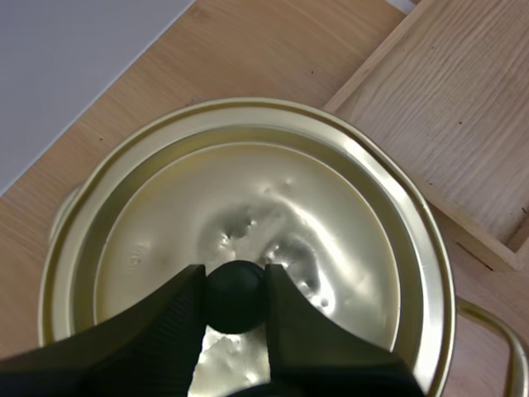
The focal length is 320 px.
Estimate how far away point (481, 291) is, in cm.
21.5
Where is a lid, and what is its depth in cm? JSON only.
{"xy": [259, 181], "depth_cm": 14.9}
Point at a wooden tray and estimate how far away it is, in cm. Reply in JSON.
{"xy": [440, 95], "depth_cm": 23.3}
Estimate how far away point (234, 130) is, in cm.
14.9
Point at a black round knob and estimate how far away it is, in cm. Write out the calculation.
Pixel: (235, 289)
Edges: (235, 260), (235, 333)
Size in pixels = 333 − 260 = 73 px
Actual size ≈ 2.6 cm
Depth = focal length × actual size / size in pixels = 320 × 2.6 / 73 = 11.4 cm
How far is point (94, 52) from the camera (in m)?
0.261
